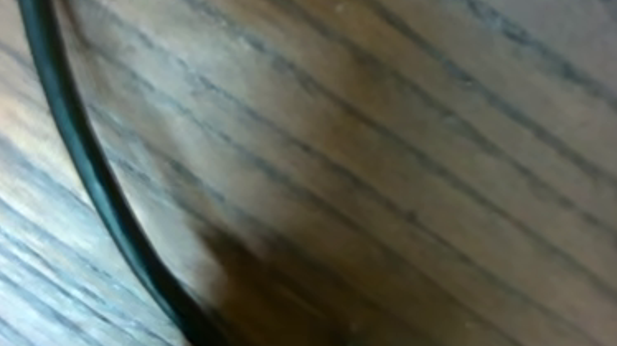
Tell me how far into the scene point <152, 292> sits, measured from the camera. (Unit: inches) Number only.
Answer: 3.6
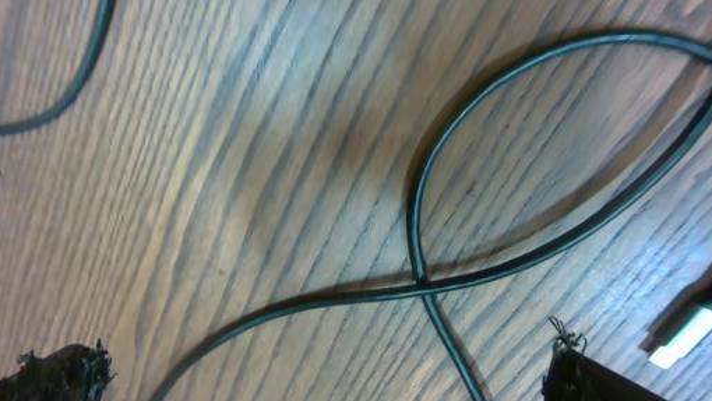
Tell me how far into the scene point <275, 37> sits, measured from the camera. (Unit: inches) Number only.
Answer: 6.1
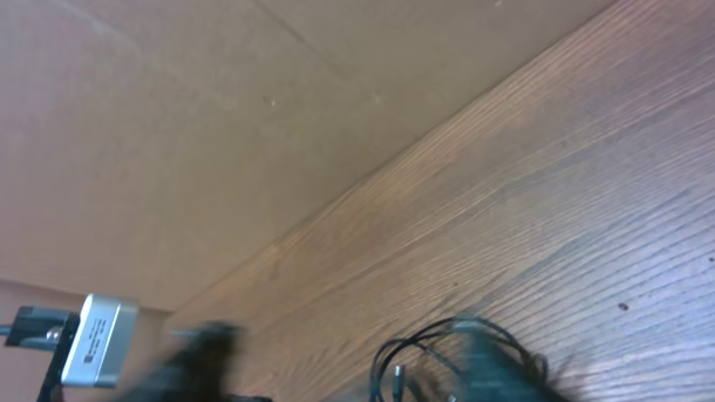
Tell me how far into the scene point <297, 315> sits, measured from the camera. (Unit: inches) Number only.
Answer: 26.5
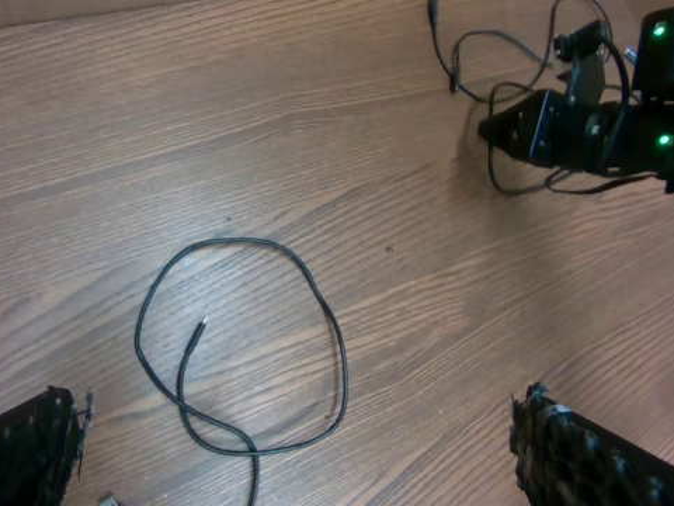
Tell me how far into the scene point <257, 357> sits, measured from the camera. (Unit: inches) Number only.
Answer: 17.1
